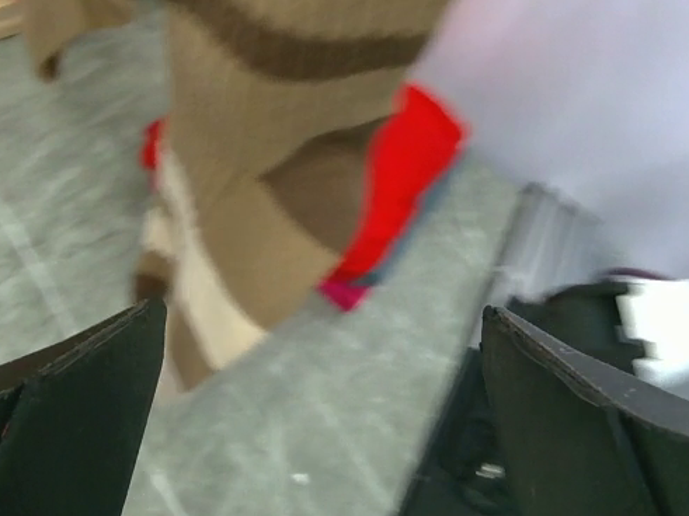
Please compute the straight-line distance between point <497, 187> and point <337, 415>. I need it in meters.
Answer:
around 0.355 m
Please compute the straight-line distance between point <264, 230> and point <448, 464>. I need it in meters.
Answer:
around 0.349 m
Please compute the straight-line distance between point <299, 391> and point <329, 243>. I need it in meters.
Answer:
around 0.287 m
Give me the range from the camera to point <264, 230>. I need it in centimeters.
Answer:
around 14.9 cm
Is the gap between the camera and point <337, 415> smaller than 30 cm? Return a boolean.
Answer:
false
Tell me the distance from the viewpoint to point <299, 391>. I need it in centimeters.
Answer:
around 42.0 cm
